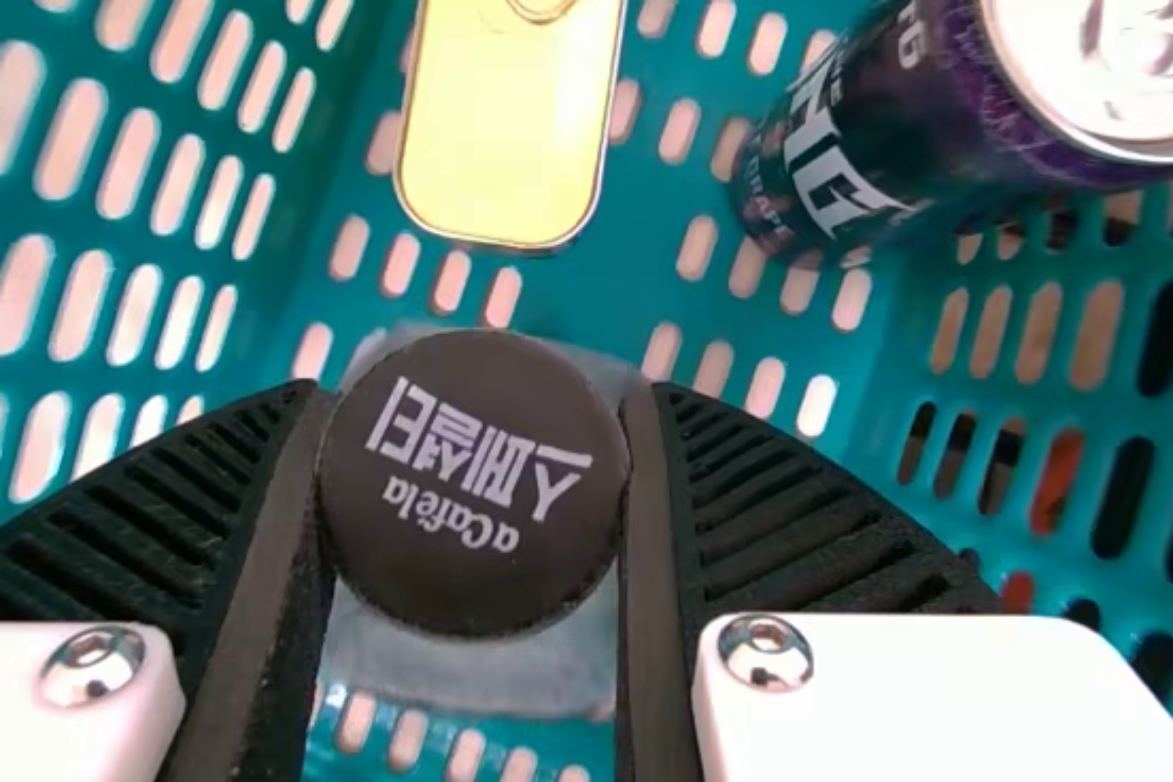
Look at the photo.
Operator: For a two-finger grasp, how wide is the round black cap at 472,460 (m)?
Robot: roughly 0.038 m
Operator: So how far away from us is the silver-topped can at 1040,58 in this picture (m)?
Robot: roughly 0.125 m
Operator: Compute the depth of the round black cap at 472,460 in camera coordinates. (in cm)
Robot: roughly 10.2 cm
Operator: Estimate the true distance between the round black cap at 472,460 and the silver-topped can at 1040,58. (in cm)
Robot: roughly 10.4 cm
